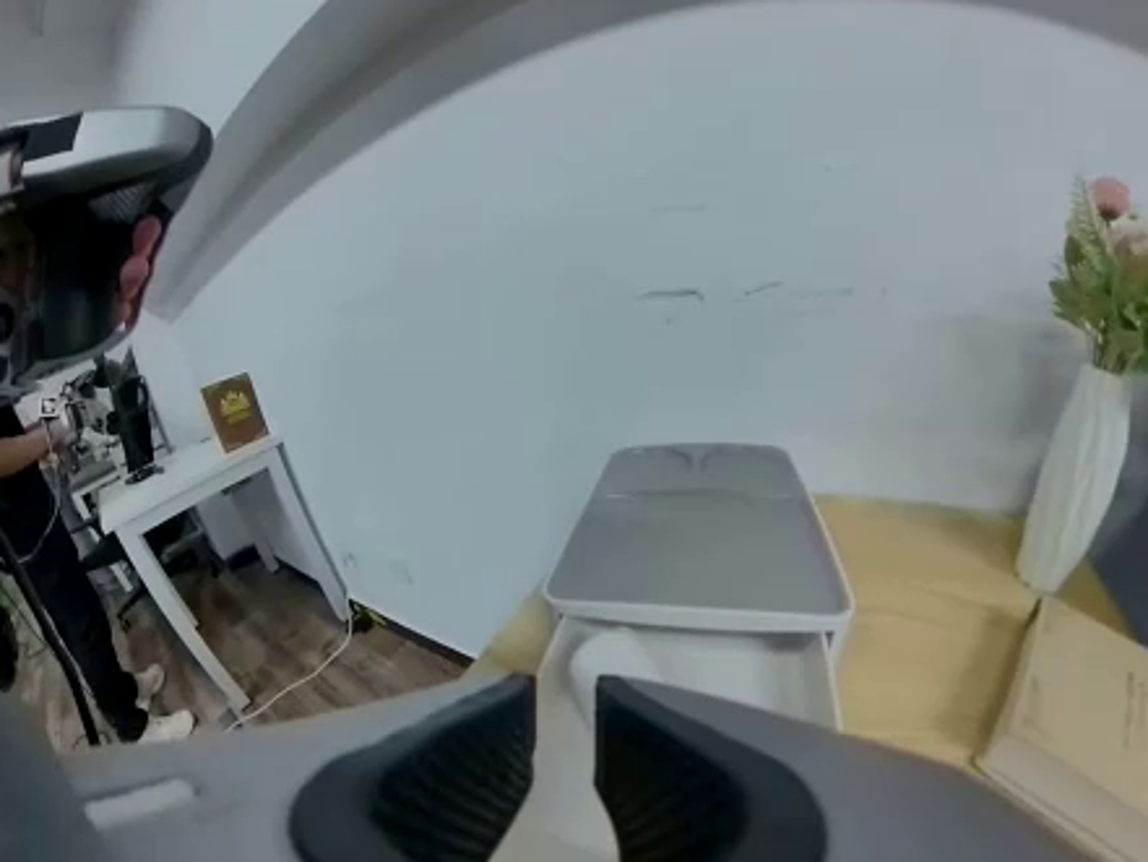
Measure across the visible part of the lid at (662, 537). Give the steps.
Real size ≈ 20.2 cm
Endpoints: (571, 537), (826, 537)
Size in pixels = 826 - 571 = 255 px
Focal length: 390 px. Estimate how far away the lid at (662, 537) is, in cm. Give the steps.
Distance = focal length × real size / size in pixels = 390 × 20.2 / 255 = 30.9 cm
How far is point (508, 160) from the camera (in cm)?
46.5
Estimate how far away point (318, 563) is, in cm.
125.0
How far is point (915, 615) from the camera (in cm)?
28.1
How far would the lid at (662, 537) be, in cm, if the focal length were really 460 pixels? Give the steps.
Distance = focal length × real size / size in pixels = 460 × 20.2 / 255 = 36.4 cm
